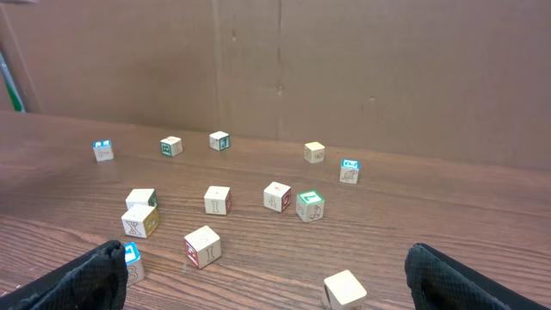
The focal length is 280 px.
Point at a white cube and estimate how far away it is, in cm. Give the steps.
Pixel: (201, 241)
Opposite edges: (187, 255), (218, 236)
Apparent size = sqrt((218 - 187)**2 + (255 - 236)**2) = 36 px
True size ~ 4.0 cm
Depth = focal length * true size / apparent size = 280 * 4.0 / 36 = 31.1 cm
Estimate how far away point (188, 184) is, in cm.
47.5
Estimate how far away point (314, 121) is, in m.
0.608
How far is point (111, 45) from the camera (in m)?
0.677
